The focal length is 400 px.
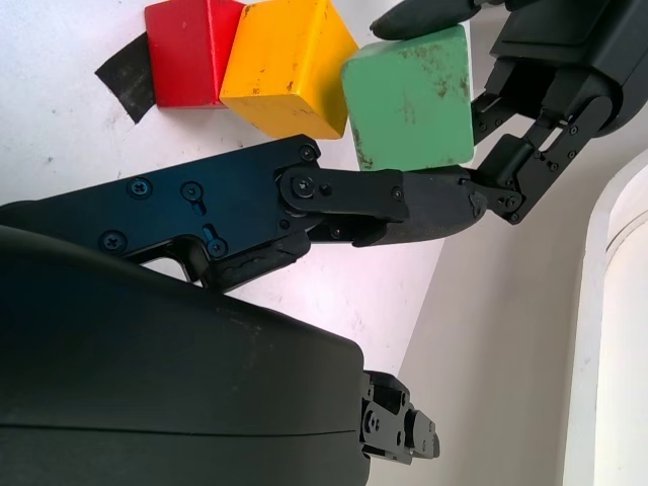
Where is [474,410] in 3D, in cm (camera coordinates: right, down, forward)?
(28.0, 32.8, 77.9)

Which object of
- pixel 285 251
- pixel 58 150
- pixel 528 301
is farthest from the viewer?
pixel 528 301

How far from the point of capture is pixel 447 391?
0.813 metres

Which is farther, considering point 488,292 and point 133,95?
point 488,292

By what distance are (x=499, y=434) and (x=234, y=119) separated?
0.751 metres

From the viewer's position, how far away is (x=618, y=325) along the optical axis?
2.686 feet

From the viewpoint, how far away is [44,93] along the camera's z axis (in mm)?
169

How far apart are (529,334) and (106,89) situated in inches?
35.35

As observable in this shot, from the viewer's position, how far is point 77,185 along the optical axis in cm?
18.7

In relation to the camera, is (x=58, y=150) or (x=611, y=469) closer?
(x=58, y=150)

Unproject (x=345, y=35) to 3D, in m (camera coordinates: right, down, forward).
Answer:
(0.006, -0.100, 0.190)

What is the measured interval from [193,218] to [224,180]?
1.0 centimetres

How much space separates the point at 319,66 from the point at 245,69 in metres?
0.035

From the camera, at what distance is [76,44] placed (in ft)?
0.581

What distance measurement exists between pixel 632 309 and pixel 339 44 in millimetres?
928

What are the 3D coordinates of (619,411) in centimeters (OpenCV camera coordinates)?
(52.5, 30.7, 72.2)

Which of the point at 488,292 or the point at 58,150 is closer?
the point at 58,150

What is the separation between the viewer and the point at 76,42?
0.177 metres

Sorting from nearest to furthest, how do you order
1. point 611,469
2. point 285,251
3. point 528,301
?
point 285,251 < point 611,469 < point 528,301

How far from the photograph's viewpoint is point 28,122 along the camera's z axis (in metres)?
0.166

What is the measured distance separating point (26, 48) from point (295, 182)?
0.153 m

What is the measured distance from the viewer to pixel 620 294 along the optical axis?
0.858 metres

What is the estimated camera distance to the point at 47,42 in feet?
0.549
